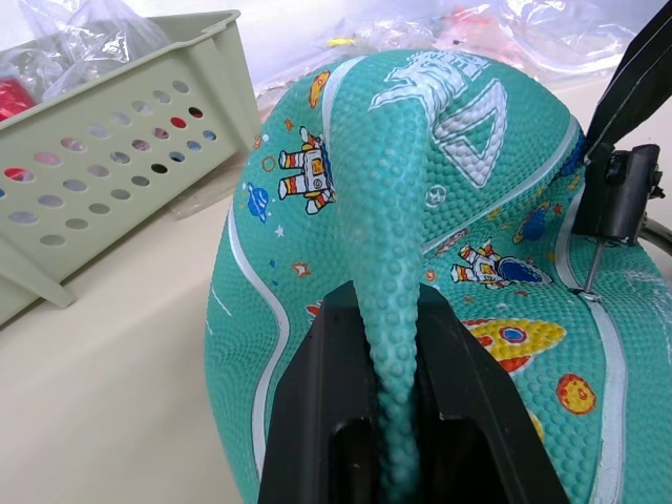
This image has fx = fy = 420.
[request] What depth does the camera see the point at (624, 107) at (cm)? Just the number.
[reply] 12.9
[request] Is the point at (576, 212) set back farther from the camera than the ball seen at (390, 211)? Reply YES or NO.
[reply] YES
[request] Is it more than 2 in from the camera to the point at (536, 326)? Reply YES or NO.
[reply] YES
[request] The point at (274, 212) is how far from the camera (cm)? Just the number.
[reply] 12.9
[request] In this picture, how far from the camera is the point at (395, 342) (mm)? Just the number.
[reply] 62
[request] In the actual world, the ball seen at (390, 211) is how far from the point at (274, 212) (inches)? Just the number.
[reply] 2.7
